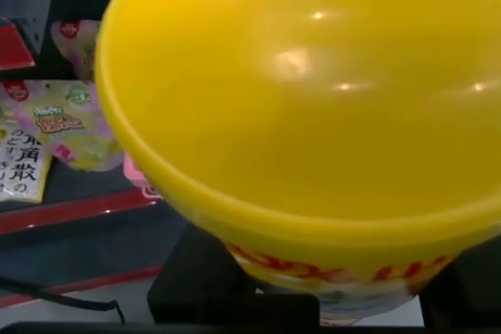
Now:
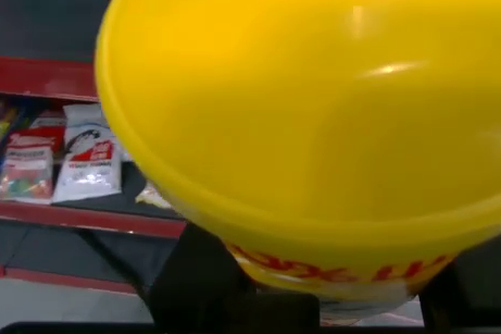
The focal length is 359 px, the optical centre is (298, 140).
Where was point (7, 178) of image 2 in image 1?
out of view
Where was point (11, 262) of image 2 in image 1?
out of view
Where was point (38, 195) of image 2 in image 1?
out of view
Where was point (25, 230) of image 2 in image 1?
out of view
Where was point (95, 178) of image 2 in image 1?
out of view
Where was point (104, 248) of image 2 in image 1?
out of view
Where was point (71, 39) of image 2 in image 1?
out of view
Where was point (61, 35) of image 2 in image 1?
out of view
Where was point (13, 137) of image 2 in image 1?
out of view
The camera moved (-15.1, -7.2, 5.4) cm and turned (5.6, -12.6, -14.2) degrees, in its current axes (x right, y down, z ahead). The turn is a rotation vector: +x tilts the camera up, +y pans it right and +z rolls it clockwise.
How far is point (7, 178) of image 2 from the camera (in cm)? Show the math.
In image 1: out of view, so can't triangulate
Depth ≈ 76.1 cm
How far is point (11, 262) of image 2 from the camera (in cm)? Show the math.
In image 1: out of view, so can't triangulate
Depth ≈ 109.0 cm
